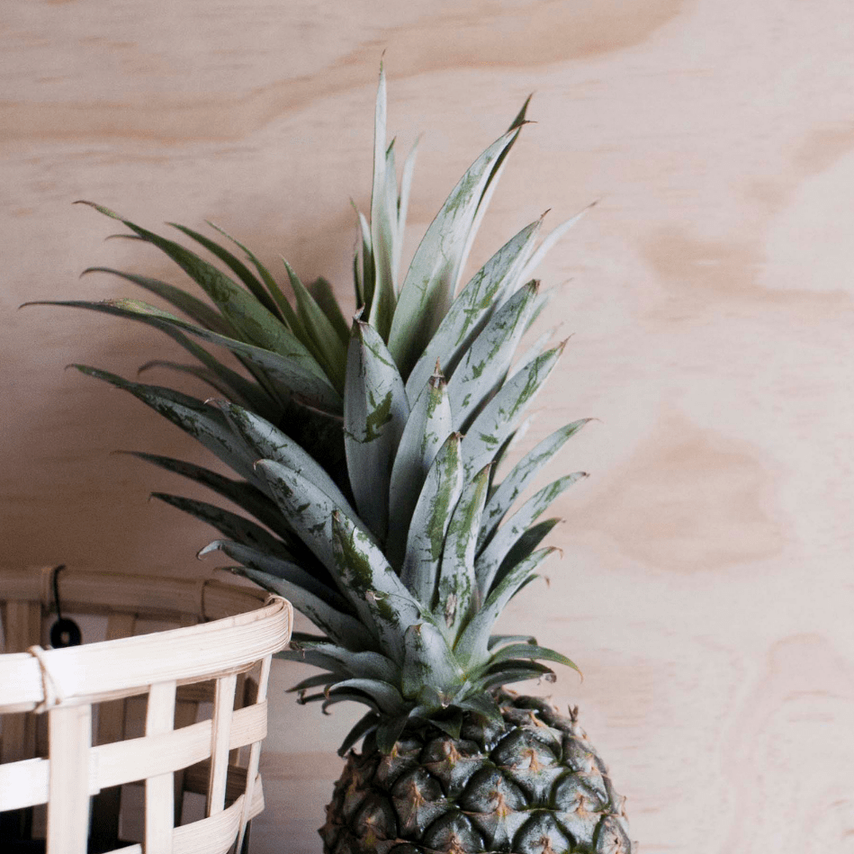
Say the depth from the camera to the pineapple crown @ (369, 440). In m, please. Approx. 0.474 meters.
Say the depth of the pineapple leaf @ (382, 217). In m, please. Approx. 0.501 meters.
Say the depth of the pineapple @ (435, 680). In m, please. Approx. 0.478 meters.
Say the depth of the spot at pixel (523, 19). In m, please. Approx. 0.583 meters.
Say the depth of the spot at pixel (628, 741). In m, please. Approx. 0.581 meters.
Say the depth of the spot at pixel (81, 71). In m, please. Approx. 0.591 meters.
